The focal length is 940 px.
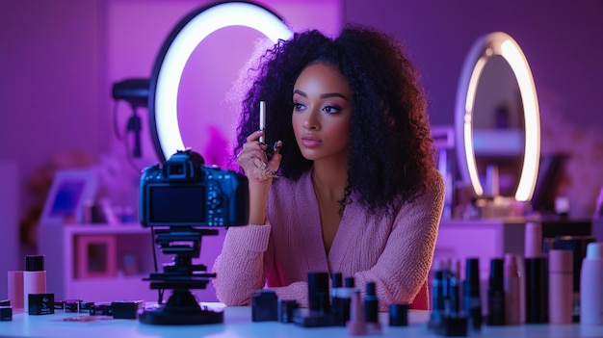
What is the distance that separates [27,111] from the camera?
5000 millimetres

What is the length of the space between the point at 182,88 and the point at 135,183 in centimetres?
230

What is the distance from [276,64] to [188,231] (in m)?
0.69

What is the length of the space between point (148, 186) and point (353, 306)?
419 millimetres

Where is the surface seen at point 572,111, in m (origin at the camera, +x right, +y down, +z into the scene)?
(1.30, -0.28, 4.50)

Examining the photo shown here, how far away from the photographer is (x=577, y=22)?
4.49 metres

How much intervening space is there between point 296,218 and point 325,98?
0.28 meters

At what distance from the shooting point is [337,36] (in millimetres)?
2121

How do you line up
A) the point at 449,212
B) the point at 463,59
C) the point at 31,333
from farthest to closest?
the point at 463,59, the point at 449,212, the point at 31,333

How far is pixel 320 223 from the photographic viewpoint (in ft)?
6.90

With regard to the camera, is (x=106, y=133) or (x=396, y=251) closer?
(x=396, y=251)

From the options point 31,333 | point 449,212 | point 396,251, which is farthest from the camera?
point 449,212

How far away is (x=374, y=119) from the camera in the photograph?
2014 millimetres

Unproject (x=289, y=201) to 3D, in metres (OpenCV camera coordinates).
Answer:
(-0.03, 0.07, 2.13)

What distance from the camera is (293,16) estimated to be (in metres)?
4.99

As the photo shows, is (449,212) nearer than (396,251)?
No

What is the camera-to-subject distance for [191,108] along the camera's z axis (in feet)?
7.64

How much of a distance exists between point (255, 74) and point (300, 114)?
273mm

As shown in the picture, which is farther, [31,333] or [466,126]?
[466,126]

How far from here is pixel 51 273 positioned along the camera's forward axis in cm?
379

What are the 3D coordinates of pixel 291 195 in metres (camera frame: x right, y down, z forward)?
(-0.02, 0.06, 2.14)

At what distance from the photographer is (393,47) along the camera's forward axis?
2117mm

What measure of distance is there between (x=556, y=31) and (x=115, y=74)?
2.38m
